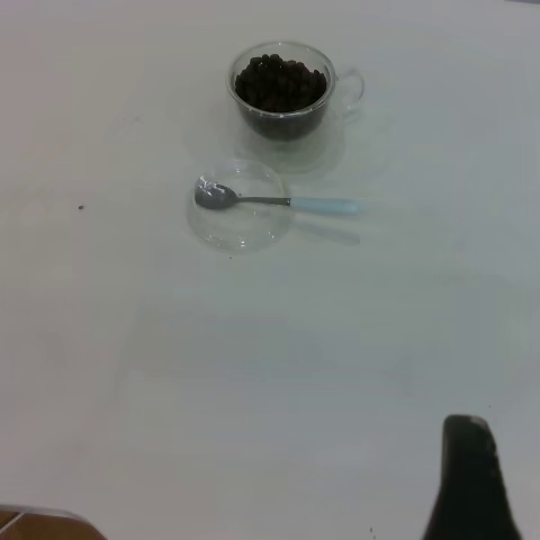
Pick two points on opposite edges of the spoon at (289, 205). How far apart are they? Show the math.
True size ≈ 13.4 cm
Endpoints: (195, 194), (355, 213)
Size in pixels = sqrt((355 - 195)^2 + (213 - 194)^2) = 161 px
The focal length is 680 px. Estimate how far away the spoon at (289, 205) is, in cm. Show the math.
Distance from the camera = focal length * true size / size in pixels = 680 * 13.4 / 161 = 56.6 cm
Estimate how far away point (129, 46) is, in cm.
66.1
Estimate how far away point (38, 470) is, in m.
0.45
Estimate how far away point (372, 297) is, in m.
0.53
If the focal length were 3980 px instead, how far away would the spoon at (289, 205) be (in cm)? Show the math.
Distance from the camera = focal length * true size / size in pixels = 3980 * 13.4 / 161 = 331.3 cm
